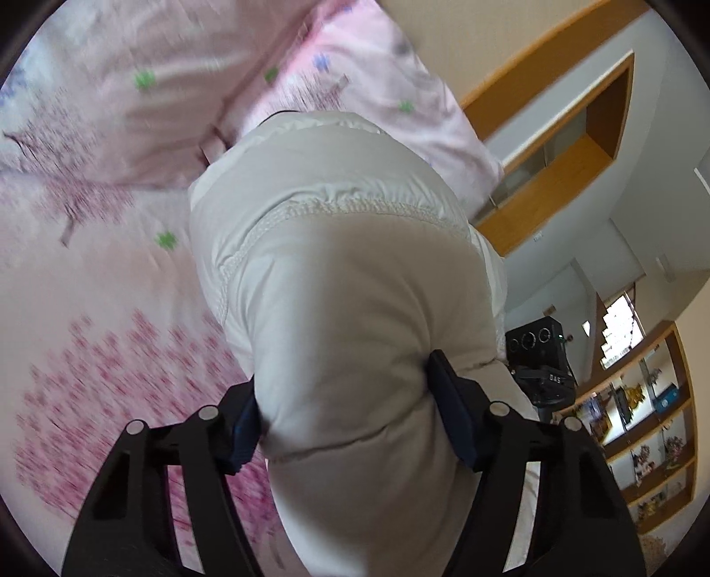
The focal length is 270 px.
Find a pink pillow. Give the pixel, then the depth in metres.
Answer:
(364, 76), 0.279 metres

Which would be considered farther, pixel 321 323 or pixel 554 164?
pixel 554 164

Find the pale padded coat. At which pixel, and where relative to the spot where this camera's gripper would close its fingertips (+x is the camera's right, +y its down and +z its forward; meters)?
(337, 266), offset (-0.005, -0.043, -0.041)

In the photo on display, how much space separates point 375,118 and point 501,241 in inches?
63.35

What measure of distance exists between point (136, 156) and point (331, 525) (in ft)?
1.103

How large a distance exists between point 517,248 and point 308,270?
190.7 cm

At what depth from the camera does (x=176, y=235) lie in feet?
0.787

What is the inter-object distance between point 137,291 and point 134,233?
2.71 inches

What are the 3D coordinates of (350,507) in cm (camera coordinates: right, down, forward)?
(-0.1, 7.2, 7.0)

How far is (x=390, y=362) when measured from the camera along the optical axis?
0.297 feet

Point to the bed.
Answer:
[102, 284]

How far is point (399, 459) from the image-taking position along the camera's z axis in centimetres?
7.9

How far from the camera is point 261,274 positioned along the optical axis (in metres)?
0.095

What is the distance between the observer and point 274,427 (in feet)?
0.267

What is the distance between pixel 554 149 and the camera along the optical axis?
123.8 cm

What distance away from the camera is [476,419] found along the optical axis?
7.2cm

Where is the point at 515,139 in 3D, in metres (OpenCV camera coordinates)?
(0.489, -0.459, 0.629)

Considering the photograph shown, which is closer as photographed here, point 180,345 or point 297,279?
point 297,279

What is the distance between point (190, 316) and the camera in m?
0.209

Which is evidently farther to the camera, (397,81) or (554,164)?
(554,164)
